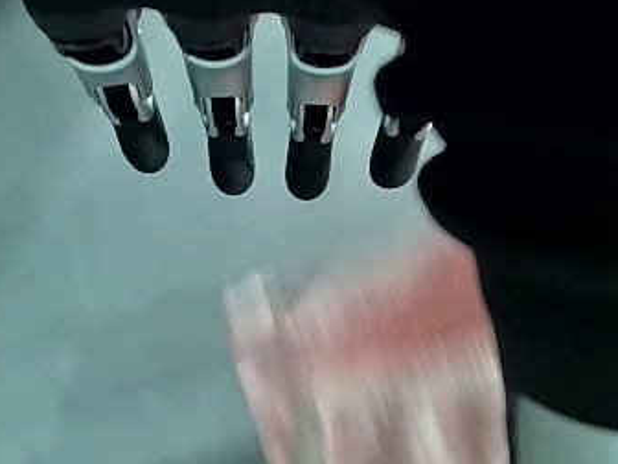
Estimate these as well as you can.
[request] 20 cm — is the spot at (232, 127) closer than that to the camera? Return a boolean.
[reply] true
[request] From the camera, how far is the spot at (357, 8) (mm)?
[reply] About 72 mm.
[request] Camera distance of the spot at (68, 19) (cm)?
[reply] I'd estimate 9.9 cm.
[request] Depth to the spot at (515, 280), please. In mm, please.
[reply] The spot at (515, 280) sits about 67 mm away.
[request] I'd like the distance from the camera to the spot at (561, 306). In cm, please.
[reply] Depth: 6.4 cm.
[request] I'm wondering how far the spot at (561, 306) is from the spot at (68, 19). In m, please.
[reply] 0.088 m or so.
